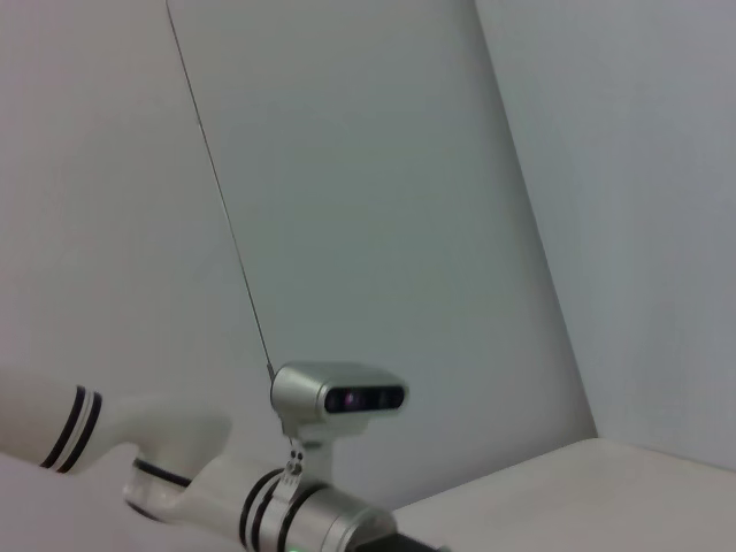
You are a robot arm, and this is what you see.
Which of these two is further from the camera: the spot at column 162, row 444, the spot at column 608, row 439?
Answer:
The spot at column 608, row 439
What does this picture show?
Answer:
A pale robot arm with black bands and a silver camera mounted on it is seen in front of plain, light-coloured walls.
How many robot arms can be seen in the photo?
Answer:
Just one
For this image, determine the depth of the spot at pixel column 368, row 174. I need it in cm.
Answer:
82.2cm
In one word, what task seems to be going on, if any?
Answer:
None
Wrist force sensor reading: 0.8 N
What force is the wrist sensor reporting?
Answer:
The wrist sensor is reporting a force of 0.8 N.
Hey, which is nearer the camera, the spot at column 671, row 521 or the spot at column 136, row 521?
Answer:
The spot at column 671, row 521
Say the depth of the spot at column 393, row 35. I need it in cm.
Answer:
83.3cm
